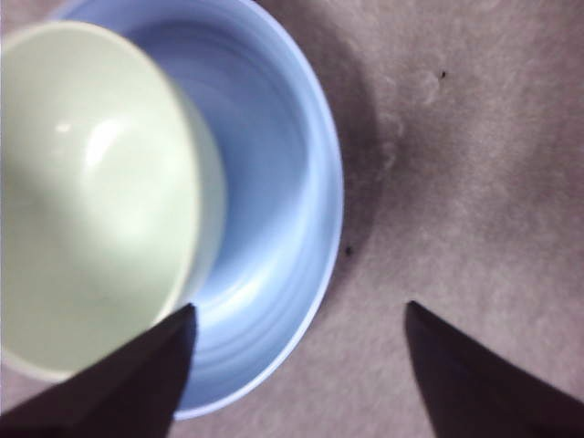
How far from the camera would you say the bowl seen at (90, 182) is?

22.4 centimetres

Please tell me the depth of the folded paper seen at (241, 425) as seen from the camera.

Folded paper not found

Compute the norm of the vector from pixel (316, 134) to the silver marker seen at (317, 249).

Not in the image

